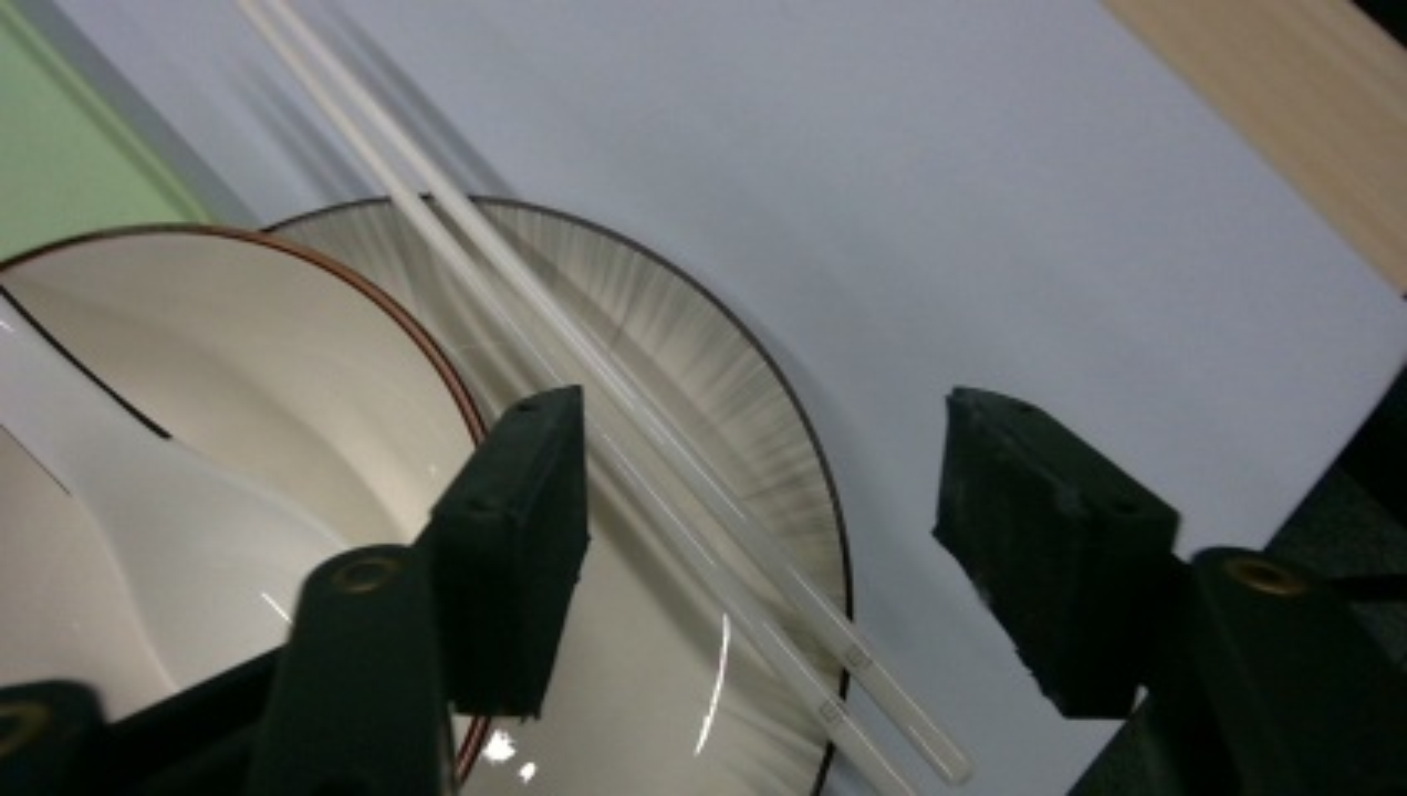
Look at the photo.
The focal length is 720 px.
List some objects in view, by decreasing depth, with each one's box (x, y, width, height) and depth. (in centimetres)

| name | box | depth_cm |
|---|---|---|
| white plate | [272, 202, 578, 594] | 17.0 |
| white plate | [0, 226, 481, 490] | 15.1 |
| white spoon | [0, 289, 345, 398] | 14.2 |

